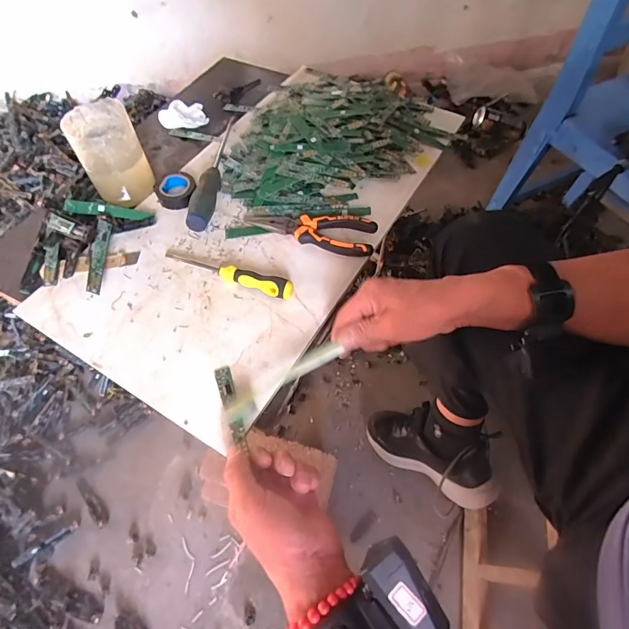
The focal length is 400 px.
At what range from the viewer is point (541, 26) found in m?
1.06

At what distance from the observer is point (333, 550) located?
0.958ft

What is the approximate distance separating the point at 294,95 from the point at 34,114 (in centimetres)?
94.1

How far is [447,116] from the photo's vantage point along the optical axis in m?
0.60

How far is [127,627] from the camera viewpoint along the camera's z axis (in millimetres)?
623

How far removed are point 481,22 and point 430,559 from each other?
122.7cm

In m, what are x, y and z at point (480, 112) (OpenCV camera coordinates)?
(0.441, -0.535, 1.075)

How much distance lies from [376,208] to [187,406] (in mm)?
327

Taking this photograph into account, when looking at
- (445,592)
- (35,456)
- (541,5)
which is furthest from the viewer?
(541,5)

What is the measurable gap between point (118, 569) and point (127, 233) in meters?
0.57

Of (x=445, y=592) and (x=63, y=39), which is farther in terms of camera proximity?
(x=63, y=39)

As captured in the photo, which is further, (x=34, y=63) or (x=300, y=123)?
(x=34, y=63)

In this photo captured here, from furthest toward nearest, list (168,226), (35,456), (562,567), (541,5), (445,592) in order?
(541,5)
(35,456)
(445,592)
(168,226)
(562,567)

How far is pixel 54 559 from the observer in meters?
0.66

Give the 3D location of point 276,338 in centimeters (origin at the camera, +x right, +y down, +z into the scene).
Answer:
(-3.9, 2.5, 41.6)

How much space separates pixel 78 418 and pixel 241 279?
57.0 centimetres

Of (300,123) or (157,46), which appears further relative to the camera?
(157,46)

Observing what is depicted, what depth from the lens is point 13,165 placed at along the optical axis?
1059 mm

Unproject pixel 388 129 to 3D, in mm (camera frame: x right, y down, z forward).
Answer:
(101, -252, 550)

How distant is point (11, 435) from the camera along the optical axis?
0.75 meters

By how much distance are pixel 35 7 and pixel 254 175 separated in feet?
3.14

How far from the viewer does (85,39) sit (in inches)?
41.62

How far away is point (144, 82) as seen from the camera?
115.4 cm
